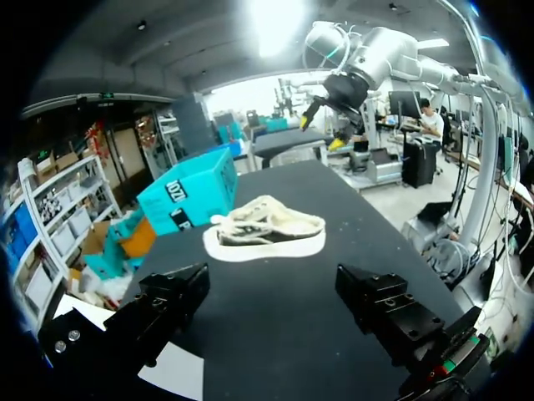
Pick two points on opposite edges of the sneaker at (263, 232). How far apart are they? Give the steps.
Actual size ≈ 12.4 cm
Edge pixels: (261, 196), (265, 256)
Size in the image = √((265 - 261)² + (256 - 196)²) = 60 px
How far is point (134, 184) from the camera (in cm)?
268.5
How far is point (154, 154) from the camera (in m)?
3.10
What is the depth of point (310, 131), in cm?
187.3
